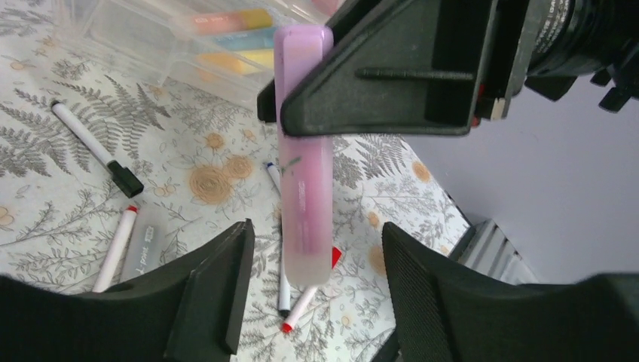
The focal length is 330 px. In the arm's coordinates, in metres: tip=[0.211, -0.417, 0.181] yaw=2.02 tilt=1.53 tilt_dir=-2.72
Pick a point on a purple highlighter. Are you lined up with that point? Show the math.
Purple highlighter: pixel (302, 41)
Going straight down, the gripper lands at: (316, 225)
Gap right in the picture ≈ -0.039 m
Gap up in the picture ≈ 0.040 m
Picture right, in the arm's axes = (cos(yaw), sin(yaw)) = (cos(2.02), sin(2.02)) = (-0.434, 0.901)
Picture up, in the arm's axes = (-sin(yaw), cos(yaw)) = (-0.901, -0.434)
Move = gap right · picture right + gap up · picture up = -0.039 · (-0.434, 0.901) + 0.040 · (-0.901, -0.434) = (-0.019, -0.052) m
New position = tip + move = (0.211, -0.417) + (-0.019, -0.052) = (0.192, -0.469) m
Length of the move = √((-0.019)² + (-0.052)²) = 0.055 m
Lined up (within 0.02 m)? 0.055 ≥ 0.02, so no
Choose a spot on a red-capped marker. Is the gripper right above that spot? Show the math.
Red-capped marker: pixel (307, 296)
Going straight down, the gripper lands at: (316, 225)
Gap right in the picture ≈ 0.090 m (measured in the arm's xy plane; from this camera angle, the point appears left of the landing spot)
Gap up in the picture ≈ 0.026 m (measured in the arm's xy plane; from this camera angle, the point appears below the landing spot)
Picture right, in the arm's axes = (cos(yaw), sin(yaw)) = (cos(2.02), sin(2.02)) = (-0.434, 0.901)
Picture up, in the arm's axes = (-sin(yaw), cos(yaw)) = (-0.901, -0.434)
Move = gap right · picture right + gap up · picture up = 0.090 · (-0.434, 0.901) + 0.026 · (-0.901, -0.434) = (-0.062, 0.070) m
New position = tip + move = (0.211, -0.417) + (-0.062, 0.070) = (0.149, -0.347) m
Length of the move = √((-0.062)² + 0.070²) = 0.094 m
Lined up (within 0.02 m)? 0.094 ≥ 0.02, so no
